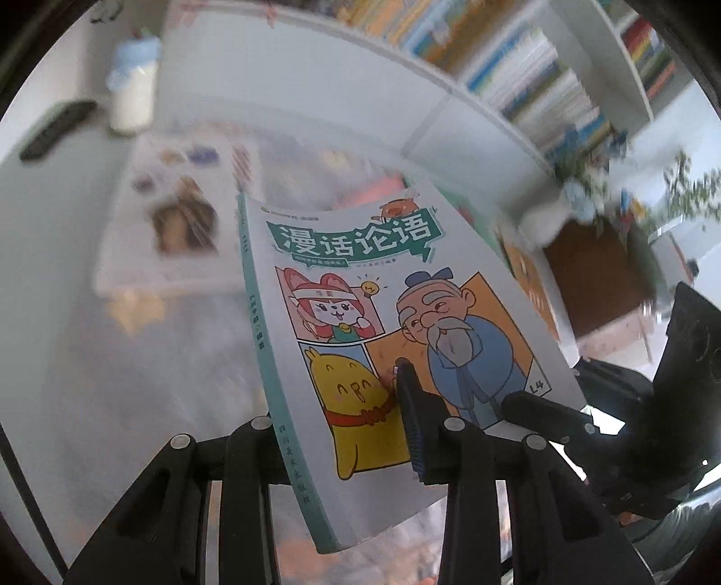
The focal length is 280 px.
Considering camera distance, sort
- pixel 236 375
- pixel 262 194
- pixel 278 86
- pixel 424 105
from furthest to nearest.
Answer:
1. pixel 424 105
2. pixel 278 86
3. pixel 262 194
4. pixel 236 375

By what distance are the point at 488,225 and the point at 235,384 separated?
1.581ft

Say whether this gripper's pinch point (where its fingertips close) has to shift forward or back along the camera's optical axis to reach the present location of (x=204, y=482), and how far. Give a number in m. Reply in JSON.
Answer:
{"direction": "back", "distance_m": 0.070}

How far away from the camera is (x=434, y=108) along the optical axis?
0.379 meters

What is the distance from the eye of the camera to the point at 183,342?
16.7cm

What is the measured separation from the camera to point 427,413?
0.085 metres

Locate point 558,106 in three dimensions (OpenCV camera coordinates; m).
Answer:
(0.435, -0.424, 0.369)

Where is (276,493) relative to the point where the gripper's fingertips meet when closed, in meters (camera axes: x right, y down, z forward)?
(-0.056, 0.098, 0.021)

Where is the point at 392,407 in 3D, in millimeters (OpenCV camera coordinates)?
(15, 46, 112)

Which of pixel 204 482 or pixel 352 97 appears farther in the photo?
pixel 352 97

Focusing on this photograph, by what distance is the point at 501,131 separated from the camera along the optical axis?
0.415m

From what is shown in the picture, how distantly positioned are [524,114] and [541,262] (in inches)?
14.64

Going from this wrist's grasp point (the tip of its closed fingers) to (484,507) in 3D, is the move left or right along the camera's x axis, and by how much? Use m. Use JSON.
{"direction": "right", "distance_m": 0.030}

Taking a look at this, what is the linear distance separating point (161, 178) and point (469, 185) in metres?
0.583

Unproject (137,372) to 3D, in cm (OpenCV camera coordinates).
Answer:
(-15.1, 4.9, 14.1)

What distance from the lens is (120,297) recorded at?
15.2 centimetres

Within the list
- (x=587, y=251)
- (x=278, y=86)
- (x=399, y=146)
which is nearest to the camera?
(x=278, y=86)

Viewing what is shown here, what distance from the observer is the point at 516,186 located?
54.9cm

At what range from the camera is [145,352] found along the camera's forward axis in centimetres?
14.9

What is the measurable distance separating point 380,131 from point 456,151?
162 millimetres

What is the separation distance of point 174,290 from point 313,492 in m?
0.181

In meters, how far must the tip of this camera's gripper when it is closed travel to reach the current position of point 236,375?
0.099

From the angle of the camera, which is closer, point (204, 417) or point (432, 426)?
point (432, 426)

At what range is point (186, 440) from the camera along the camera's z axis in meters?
0.066

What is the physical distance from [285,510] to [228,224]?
0.239 meters

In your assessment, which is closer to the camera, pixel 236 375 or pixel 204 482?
pixel 204 482

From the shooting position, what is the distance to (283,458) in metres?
0.071
